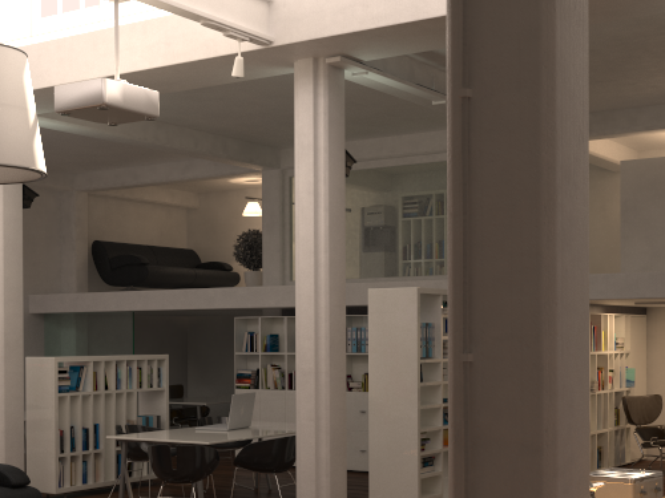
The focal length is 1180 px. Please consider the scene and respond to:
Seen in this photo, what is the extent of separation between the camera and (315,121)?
1222cm

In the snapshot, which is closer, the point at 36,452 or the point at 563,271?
the point at 563,271

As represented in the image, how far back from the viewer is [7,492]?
1170 centimetres

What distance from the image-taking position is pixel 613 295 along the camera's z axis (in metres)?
16.1

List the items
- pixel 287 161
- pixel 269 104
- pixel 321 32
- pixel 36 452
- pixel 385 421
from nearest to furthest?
1. pixel 321 32
2. pixel 385 421
3. pixel 36 452
4. pixel 269 104
5. pixel 287 161

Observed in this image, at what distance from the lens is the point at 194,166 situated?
69.1 feet

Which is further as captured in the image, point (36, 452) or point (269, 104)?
point (269, 104)

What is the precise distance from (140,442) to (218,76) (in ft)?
16.9

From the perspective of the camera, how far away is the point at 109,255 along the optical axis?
22886mm

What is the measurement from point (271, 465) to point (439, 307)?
2688 millimetres

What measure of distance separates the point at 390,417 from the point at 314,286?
224cm

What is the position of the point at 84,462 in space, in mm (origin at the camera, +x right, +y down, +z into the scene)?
(-3348, 2888, 15588)

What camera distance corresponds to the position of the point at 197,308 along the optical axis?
19736 mm

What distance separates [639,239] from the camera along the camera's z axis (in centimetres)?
1749

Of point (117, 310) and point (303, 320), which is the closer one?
point (303, 320)

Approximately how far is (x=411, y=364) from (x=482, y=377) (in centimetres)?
915

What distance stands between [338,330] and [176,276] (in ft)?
37.0

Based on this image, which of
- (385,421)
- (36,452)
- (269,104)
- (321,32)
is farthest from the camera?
(269,104)

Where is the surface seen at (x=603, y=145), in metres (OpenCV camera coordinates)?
(4.31, -1.63, 19.51)

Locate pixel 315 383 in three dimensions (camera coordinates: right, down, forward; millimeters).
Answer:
(-169, 1370, 11991)

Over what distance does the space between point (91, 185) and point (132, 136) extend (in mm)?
5785

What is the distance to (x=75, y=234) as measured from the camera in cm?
2252

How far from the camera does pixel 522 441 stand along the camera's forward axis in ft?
13.6
